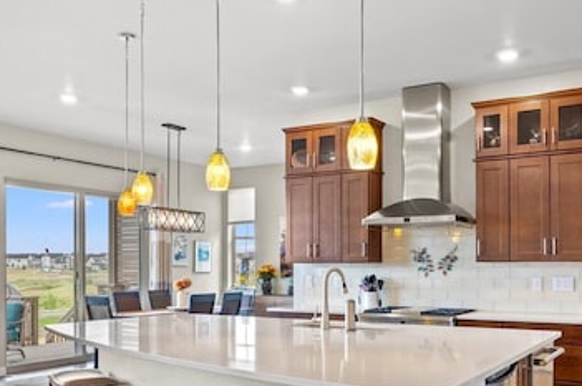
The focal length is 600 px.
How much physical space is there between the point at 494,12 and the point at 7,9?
3.13m

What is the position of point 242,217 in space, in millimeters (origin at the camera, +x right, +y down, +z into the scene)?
(-778, 426, 10007)

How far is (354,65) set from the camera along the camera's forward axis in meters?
5.06

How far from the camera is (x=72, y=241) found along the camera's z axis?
7.90m

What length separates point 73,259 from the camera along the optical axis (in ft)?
25.8

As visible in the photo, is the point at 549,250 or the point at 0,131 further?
the point at 0,131

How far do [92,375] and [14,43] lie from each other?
2.62 metres

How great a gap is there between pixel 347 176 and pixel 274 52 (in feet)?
5.08

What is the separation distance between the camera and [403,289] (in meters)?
5.75

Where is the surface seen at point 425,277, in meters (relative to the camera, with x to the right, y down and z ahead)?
(1.29, 0.81, 5.64)

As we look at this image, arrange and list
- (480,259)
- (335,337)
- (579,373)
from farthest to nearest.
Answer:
(480,259)
(579,373)
(335,337)

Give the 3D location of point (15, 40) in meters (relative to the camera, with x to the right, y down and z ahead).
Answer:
(-1.99, -1.09, 4.65)

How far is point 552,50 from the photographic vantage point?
4.60 m

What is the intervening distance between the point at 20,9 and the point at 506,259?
404 centimetres

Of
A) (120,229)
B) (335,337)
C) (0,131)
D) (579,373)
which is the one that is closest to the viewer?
(335,337)

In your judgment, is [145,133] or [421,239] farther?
[145,133]

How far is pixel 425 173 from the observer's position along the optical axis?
5.47m

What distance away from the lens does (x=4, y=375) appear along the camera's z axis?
682 centimetres

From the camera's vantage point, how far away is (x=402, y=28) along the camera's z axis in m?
4.26

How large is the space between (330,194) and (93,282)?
12.6 feet

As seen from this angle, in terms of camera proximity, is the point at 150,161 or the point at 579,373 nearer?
the point at 579,373

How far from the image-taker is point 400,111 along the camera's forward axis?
5.94 meters

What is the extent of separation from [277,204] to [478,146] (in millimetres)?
4730
